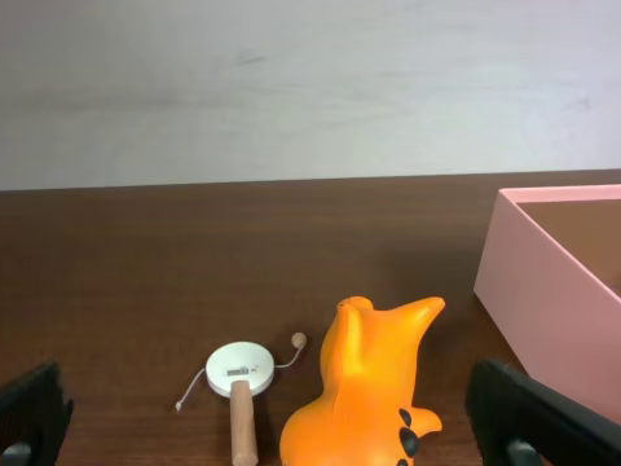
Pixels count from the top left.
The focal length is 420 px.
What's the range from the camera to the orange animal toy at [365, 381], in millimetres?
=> 233mm
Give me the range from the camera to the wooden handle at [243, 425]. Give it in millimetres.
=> 257mm
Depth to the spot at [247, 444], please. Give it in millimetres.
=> 246mm
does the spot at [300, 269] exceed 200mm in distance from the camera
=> Yes
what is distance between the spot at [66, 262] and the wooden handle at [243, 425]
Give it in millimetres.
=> 303mm
